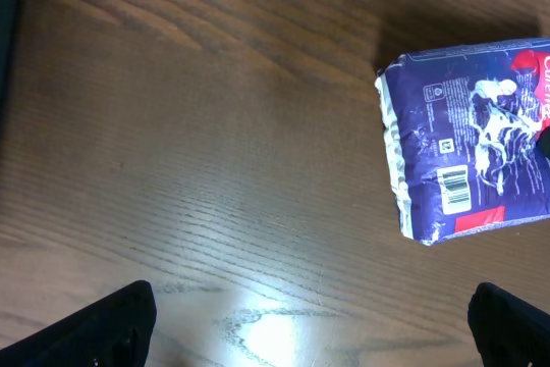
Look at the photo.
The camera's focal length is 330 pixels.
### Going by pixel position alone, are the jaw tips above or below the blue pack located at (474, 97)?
In the image, the jaw tips are below the blue pack located at (474, 97).

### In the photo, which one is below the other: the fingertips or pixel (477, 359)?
In the photo, pixel (477, 359) is below the fingertips.

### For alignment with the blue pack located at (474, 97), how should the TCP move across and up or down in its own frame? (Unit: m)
Shift 0.105 metres to the right and 0.029 metres up.

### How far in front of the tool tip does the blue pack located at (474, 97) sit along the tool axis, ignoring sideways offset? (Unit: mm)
Roughly 143 millimetres ahead of the tips.

